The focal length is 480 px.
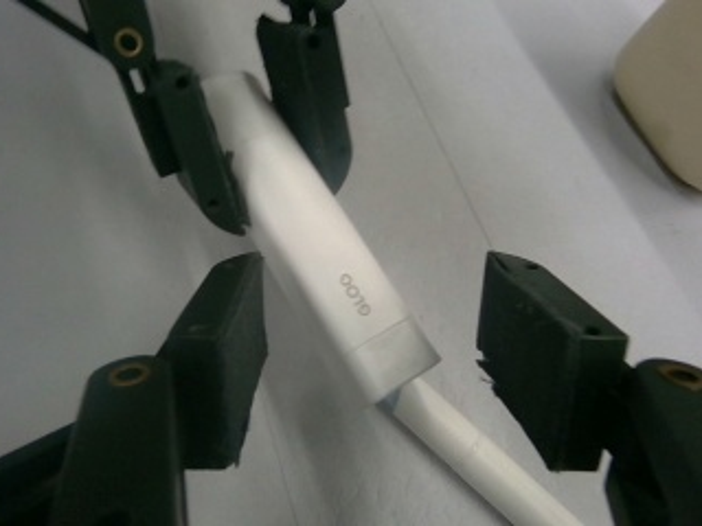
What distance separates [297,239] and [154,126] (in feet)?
0.13

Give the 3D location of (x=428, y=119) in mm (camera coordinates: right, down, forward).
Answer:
(31, -57, 191)

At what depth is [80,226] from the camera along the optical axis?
0.449ft

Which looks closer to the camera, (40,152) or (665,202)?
(40,152)

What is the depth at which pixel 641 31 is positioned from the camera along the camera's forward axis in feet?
0.68

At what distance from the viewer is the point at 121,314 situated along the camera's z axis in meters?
0.13

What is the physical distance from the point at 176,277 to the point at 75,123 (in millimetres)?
63

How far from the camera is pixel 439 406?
13.1cm

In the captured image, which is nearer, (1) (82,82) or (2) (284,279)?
(2) (284,279)

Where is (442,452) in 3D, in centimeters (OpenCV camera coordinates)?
(2.5, 5.2, 13.2)

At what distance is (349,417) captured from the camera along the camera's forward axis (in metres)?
0.14

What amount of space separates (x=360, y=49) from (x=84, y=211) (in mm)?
125

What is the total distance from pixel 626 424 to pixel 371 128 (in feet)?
0.46

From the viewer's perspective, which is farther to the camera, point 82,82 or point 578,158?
point 578,158

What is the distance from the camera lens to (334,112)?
0.379 feet

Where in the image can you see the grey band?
(398, 353)

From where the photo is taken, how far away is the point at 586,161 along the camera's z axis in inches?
8.04

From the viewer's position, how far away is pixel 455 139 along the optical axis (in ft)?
0.62
